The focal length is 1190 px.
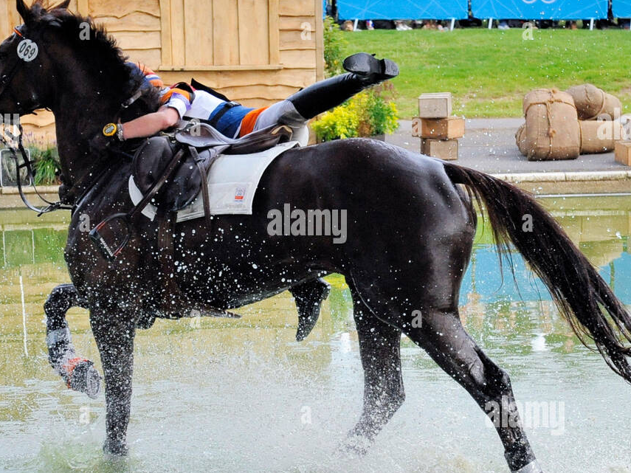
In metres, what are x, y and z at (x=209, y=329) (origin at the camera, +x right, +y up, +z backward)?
(-0.74, -0.65, -8.37)

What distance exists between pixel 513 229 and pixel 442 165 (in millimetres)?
447

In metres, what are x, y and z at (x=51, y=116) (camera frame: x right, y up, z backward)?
(-2.98, 1.35, -13.46)

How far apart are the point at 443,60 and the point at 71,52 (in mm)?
14909

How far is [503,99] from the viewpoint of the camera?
18690 millimetres

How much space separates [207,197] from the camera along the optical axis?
5.53 metres

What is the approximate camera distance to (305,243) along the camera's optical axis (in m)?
5.44

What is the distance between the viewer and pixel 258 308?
29.4 feet

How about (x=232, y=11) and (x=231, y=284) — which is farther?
(x=232, y=11)

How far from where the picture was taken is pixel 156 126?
18.8 ft

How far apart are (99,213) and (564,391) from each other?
290 cm

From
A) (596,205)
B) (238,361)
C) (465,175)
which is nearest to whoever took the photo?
(465,175)

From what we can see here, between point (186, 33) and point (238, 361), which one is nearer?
point (238, 361)

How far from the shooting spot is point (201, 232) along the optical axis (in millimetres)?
5584

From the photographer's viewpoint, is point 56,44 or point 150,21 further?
point 150,21

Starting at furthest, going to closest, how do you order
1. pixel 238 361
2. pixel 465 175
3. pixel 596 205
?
pixel 596 205 > pixel 238 361 > pixel 465 175

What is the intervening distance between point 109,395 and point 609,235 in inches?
245

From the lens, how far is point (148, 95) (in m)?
5.83

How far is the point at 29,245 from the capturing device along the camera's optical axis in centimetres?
1089

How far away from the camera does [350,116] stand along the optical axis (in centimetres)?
1376

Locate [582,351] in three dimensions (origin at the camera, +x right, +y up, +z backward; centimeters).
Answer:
(173, -75, -772)

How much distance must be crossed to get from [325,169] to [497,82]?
1434cm

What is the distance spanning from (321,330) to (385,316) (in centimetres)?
300
